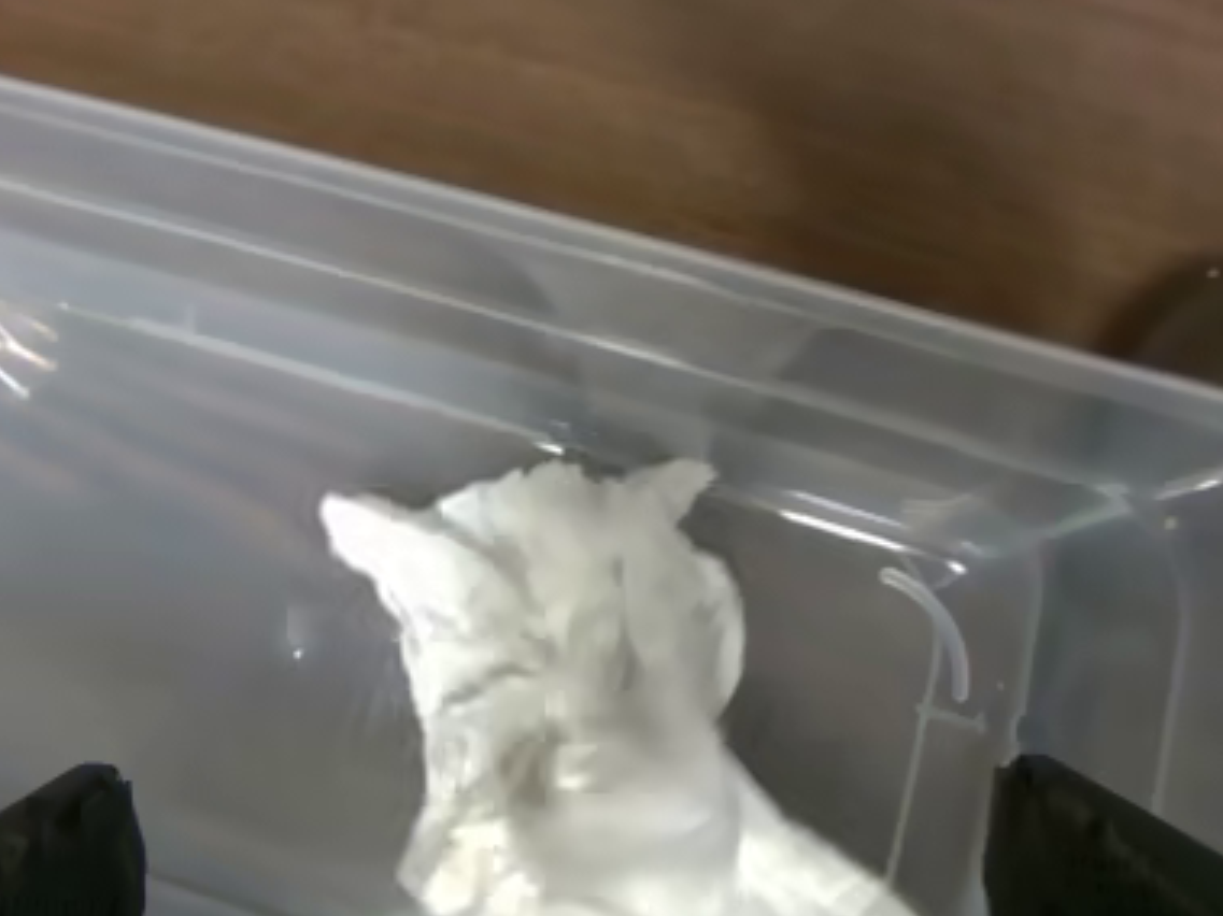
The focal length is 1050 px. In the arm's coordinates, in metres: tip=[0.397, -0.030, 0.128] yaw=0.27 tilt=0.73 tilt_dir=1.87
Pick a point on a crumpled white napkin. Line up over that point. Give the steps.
Crumpled white napkin: at (582, 717)
Going straight down, the gripper lands at: (559, 780)
Gap right in the image ~ 0.004 m
Gap up in the image ~ 0.011 m
Image right, in the arm's axes = (cos(yaw), sin(yaw)) = (cos(0.27), sin(0.27)) = (0.964, 0.267)
Image up, in the arm's axes = (-sin(yaw), cos(yaw)) = (-0.267, 0.964)
Move = gap right * image right + gap up * image up = 0.004 * (0.964, 0.267) + 0.011 * (-0.267, 0.964) = (0.001, 0.012) m
Target = tip + move = (0.397, -0.030) + (0.001, 0.012) = (0.398, -0.018) m
Length of the move = sqrt(0.001**2 + 0.012**2) = 0.012 m
Already lined up (within 0.02 m)? 0.012 < 0.02, so yes
